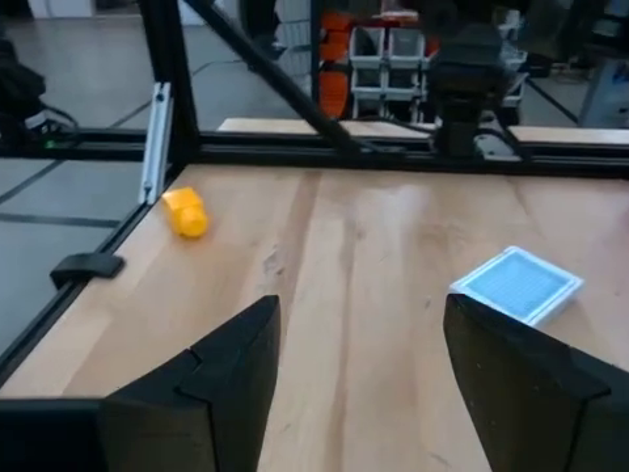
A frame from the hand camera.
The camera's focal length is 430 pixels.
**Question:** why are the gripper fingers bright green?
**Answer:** They aren't, they're black.

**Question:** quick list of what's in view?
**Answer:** A wooden tabletop with a small yellow object and a flat light-blue item, two dark gripper fingers, a black frame, and storage bins in the background.

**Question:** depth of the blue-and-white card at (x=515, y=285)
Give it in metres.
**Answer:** roughly 0.33m

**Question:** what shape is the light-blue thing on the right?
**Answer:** It's a flat rectangle with a pale border.

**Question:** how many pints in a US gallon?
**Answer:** 8 pints

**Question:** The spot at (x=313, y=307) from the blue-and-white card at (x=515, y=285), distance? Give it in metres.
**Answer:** roughly 0.16m

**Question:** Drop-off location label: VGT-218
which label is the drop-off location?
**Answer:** The drop-off location is labelled VGT-218.

